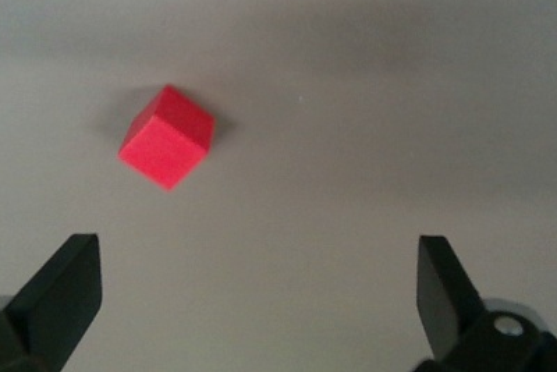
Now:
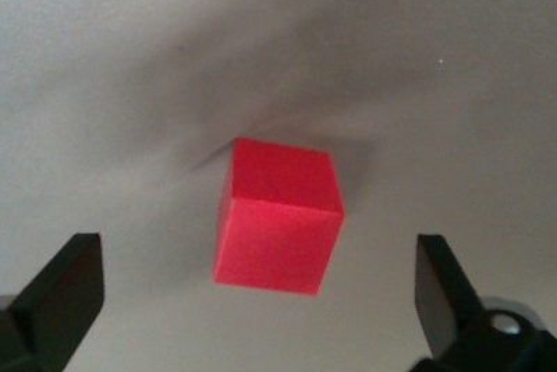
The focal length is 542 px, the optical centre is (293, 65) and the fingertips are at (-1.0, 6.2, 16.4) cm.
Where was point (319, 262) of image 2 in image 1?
[179, 174]
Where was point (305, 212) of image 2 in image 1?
[187, 143]
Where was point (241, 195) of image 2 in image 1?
[160, 118]
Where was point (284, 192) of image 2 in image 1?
[183, 127]
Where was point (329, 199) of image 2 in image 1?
[203, 142]
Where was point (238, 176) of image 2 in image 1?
[161, 106]
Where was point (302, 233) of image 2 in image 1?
[178, 153]
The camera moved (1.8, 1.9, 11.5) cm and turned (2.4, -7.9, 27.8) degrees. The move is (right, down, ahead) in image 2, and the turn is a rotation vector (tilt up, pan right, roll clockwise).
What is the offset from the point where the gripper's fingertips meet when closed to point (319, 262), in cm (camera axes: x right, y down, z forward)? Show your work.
Match in image 1: (179, 174)
Lens distortion: small
Without the rotation = (179, 174) rotated by (-2.4, 7.9, -27.8) degrees = (320, 219)
Parallax in y = 219 − 262 = -43 px
Pixels from centre = 219 − 65 = 154 px
Depth = (focal length × move down − pixels from centre × move ahead) / parallax = (542 × 1.9 − 154 × 11.5) / (-43) = (1029.8 − 1771) / (-43) = -741.2 / (-43) = 17.2 cm
Right of the camera = (x − centre x) × depth / focal length = (319 − 293) × 17.2 / 542 = 0.8 cm
Down from the camera = (y − centre y) × depth / focal length = (262 − 65) × 17.2 / 542 = 6.3 cm
From the fingertips = (right, down, depth) − fingertips = (0.8, 6.3, 17.2) − (-1.0, 6.2, 16.4) = (1.8, 0.1, 0.8) cm
Between the fingers? maybe
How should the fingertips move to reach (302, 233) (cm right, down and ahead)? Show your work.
Match in image 1: (178, 153)
Lens distortion: small
Without the rotation = (178, 153) rotated by (-2.4, 7.9, -27.8) degrees = (310, 200)
Parallax in y = 200 − 233 = -33 px
Pixels from centre = 200 − 65 = 135 px
Depth = (focal length × move down − pixels from centre × move ahead) / parallax = (542 × 1.9 − 135 × 11.5) / (-33) = (1029.8 − 1552.5) / (-33) = -522.7 / (-33) = 15.8 cm
Right of the camera = (x − centre x) × depth / focal length = (302 − 293) × 15.8 / 542 = 0.3 cm
Down from the camera = (y − centre y) × depth / focal length = (233 − 65) × 15.8 / 542 = 4.9 cm
From the fingertips = (right, down, depth) − fingertips = (0.3, 4.9, 15.8) − (-1.0, 6.2, 16.4) = (1.3, -1.3, -0.6) cm
Between the fingers? maybe
